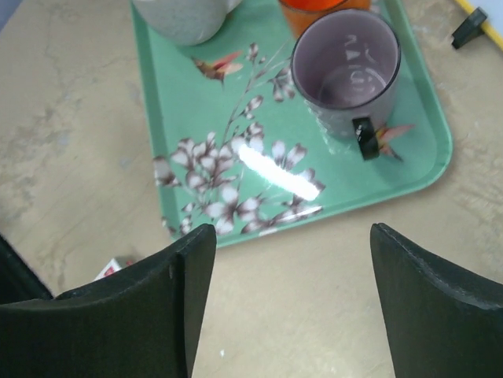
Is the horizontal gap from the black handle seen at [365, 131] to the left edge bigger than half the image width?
yes
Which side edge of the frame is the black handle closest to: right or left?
right
